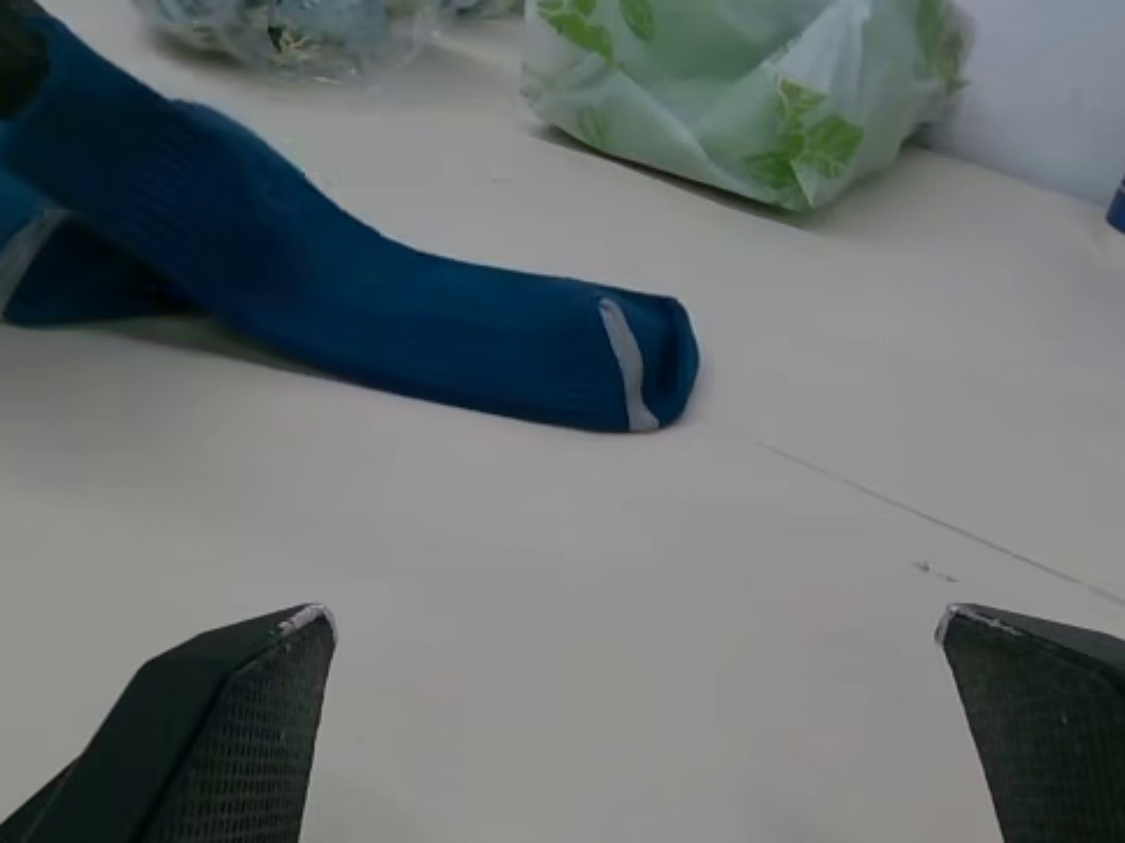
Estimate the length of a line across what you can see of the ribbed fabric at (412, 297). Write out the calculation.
Real span ≈ 16.6 cm
Endpoints: (17, 119), (677, 417)
Span in pixels = √((677 - 17)² + (417 - 119)²) = 724 px
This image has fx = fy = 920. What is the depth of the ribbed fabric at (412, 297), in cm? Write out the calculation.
Depth = focal length · real span / span in pixels = 920 · 16.6 / 724 = 21.1 cm
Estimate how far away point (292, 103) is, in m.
0.38
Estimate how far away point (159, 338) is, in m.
0.23
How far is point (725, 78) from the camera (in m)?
0.38
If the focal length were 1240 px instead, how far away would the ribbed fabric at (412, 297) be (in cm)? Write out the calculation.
Depth = focal length · real span / span in pixels = 1240 · 16.6 / 724 = 28.4 cm
